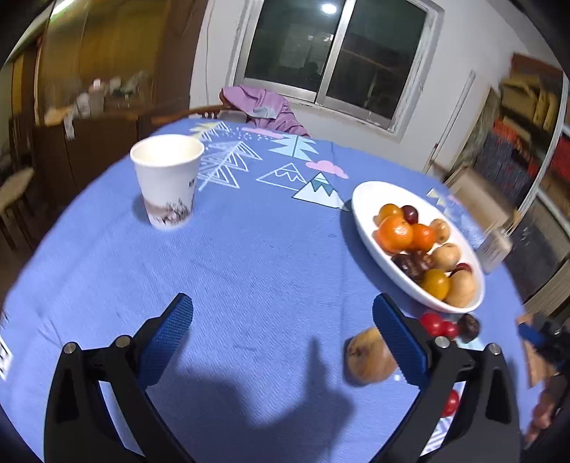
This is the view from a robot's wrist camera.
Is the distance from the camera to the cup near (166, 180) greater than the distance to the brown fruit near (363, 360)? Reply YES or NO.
YES
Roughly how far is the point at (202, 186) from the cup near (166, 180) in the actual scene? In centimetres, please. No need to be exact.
11 centimetres
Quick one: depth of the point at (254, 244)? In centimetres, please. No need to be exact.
23 centimetres
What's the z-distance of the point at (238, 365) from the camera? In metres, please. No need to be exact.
0.13 metres
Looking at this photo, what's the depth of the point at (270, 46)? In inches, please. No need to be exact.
39 inches
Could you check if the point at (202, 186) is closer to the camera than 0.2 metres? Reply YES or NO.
NO
